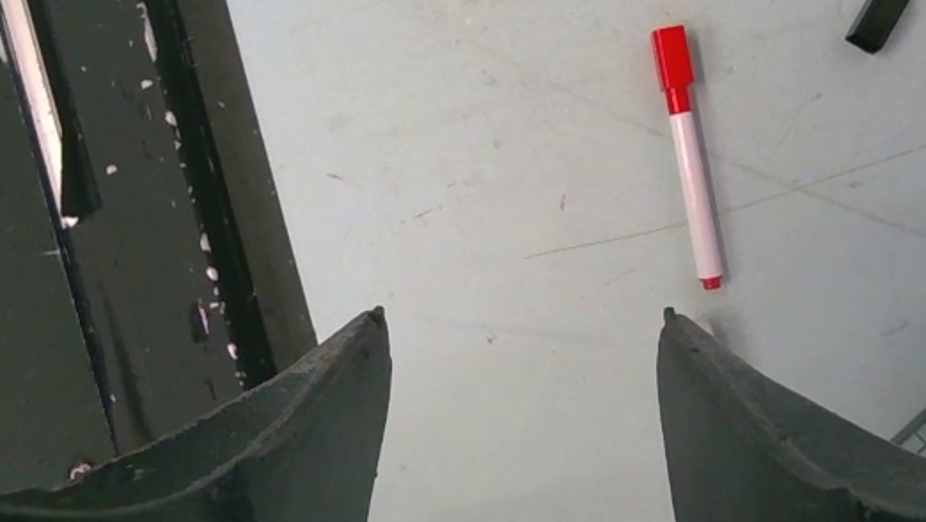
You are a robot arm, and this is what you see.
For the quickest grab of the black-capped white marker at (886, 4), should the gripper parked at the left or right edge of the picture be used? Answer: Right.
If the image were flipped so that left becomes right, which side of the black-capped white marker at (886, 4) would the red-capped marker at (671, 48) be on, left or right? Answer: Right.
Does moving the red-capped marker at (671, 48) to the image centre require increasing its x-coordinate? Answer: No.
